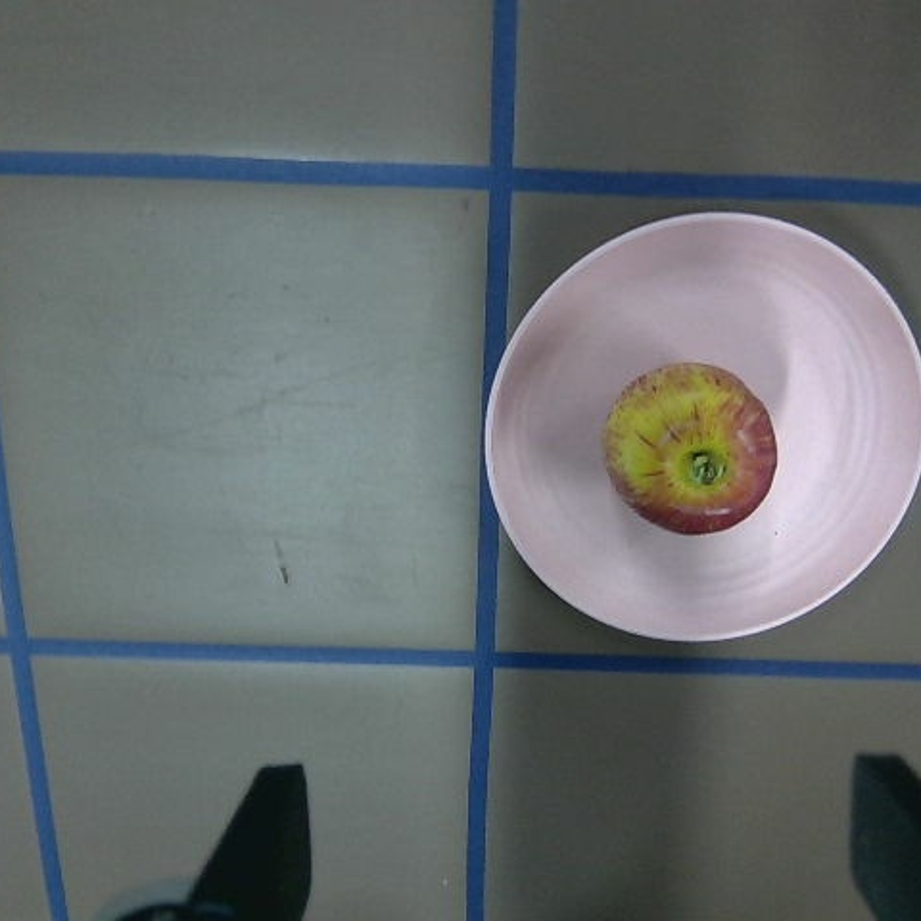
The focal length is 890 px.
Hey, is the apple within 5 inches of your fingertips right now?
no

